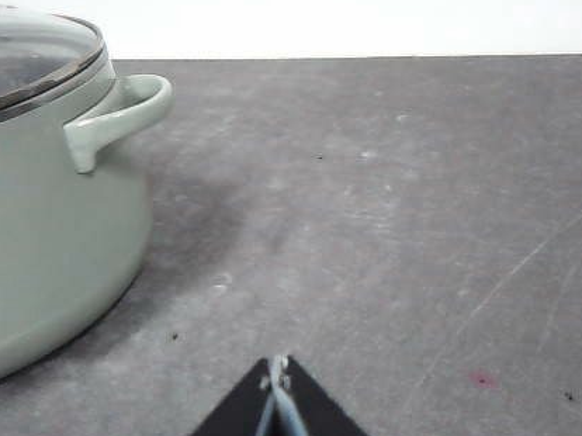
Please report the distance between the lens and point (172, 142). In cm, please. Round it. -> 59cm.
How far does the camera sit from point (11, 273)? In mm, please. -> 279mm.
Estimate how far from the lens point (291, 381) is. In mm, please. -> 116mm.
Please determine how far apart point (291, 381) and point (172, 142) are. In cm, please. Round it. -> 50cm.
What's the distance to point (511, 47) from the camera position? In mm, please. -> 743mm.
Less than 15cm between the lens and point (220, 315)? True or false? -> False.
